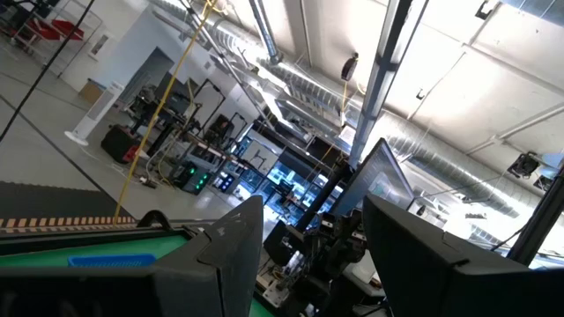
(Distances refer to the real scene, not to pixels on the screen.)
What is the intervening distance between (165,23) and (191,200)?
3.53m

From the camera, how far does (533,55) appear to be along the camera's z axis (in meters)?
2.15

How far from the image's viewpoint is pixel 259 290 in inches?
30.83

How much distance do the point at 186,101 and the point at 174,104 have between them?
0.20 meters

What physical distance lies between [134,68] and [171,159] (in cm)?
207.7

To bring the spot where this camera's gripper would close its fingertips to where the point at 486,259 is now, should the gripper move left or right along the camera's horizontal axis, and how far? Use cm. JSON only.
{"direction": "right", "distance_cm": 3.3}

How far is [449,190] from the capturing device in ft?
12.76

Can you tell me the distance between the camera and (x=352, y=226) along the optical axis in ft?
1.90

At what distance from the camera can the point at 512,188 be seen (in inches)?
133.60

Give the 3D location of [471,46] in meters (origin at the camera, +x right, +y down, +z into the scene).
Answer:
(1.574, -0.971, 2.382)

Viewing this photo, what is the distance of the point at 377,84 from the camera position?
258.0cm

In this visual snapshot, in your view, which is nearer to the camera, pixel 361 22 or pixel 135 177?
pixel 361 22

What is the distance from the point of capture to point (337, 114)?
440.7 cm

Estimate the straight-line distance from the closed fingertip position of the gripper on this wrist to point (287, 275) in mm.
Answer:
789

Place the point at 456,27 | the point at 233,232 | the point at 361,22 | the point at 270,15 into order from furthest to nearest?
the point at 270,15
the point at 361,22
the point at 456,27
the point at 233,232

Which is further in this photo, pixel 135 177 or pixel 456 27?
pixel 135 177

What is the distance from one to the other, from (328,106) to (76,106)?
172.88 inches

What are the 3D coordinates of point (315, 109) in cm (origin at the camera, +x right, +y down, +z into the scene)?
(55.1, -90.3, 500.5)

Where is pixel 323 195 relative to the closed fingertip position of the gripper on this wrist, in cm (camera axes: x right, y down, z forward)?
(16.6, 13.6, 117.2)

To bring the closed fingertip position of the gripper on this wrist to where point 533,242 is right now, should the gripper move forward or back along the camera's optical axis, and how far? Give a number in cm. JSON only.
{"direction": "forward", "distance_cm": 50.2}

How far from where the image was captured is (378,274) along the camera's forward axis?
0.297 feet

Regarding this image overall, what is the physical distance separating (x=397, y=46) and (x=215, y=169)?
375.3cm

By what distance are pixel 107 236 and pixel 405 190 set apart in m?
1.53

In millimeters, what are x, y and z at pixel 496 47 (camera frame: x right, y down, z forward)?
(1703, -917, 2266)

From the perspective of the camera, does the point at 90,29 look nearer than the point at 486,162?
No

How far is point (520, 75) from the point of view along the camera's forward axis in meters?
2.34

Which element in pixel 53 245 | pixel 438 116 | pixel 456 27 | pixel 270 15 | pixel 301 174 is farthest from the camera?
pixel 301 174
